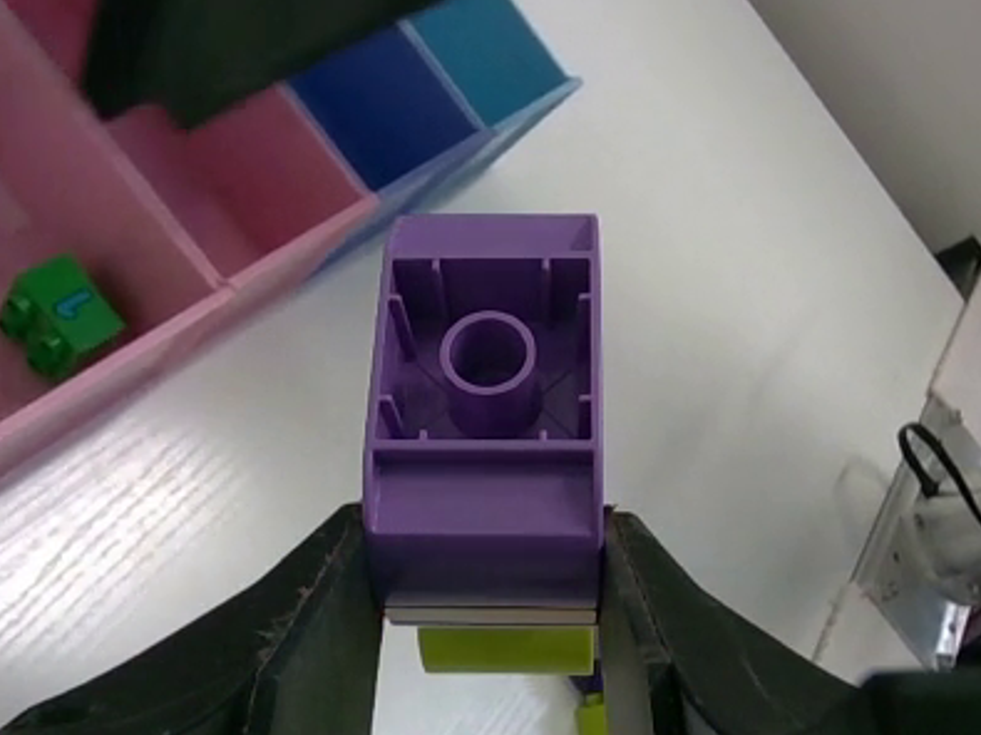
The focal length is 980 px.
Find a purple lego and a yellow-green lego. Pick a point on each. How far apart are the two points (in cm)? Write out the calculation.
Purple lego: pixel (483, 438), depth ≈ 14.4 cm
Yellow-green lego: pixel (450, 649), depth ≈ 15.2 cm
Gap in the image plane ≈ 3.4 cm
Depth gap = 15.2 - 14.4 = 0.8 cm
Total distance = √(gap in the image plane² + depth gap²) = √(3.4² + 0.8²) = 3.5 cm
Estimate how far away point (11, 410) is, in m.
0.32
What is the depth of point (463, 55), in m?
0.48
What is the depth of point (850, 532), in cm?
58.7
